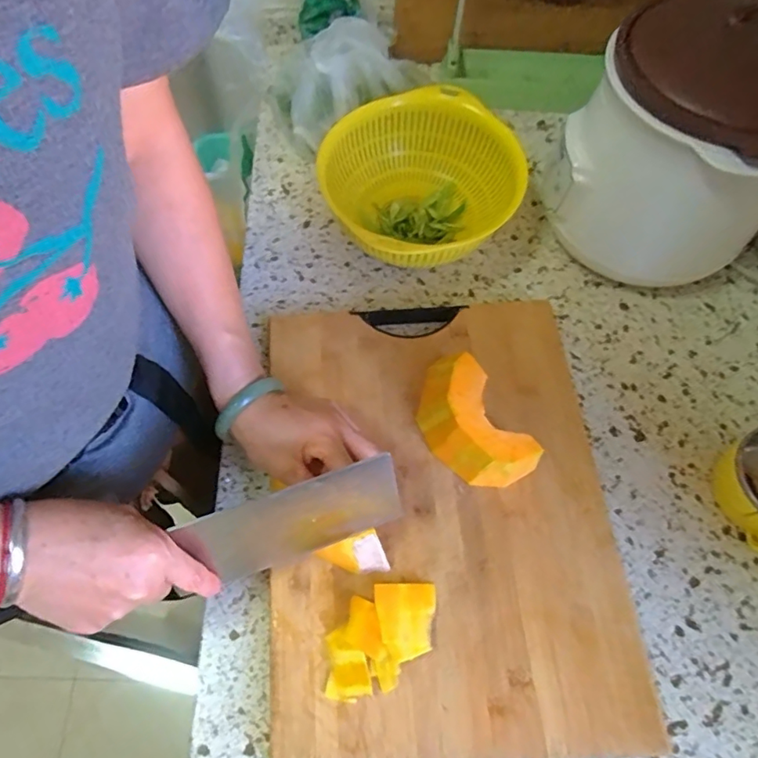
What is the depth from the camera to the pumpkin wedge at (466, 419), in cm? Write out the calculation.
Opposite edges: (429, 366), (516, 482)
True size across the line of sight ~ 12.9 cm
Size in the image = sqrt((516 - 429)**2 + (482 - 366)**2) = 145 px
Focal length ~ 530 px
Depth = focal length * true size / size in the image = 530 * 12.9 / 145 = 47.2 cm
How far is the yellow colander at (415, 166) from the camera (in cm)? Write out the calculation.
Opposite edges: (316, 175), (528, 175)
True size across the line of sight ~ 23.7 cm
Size in the image = 528 - 316 = 212 px
Depth = focal length * true size / size in the image = 530 * 23.7 / 212 = 59.2 cm
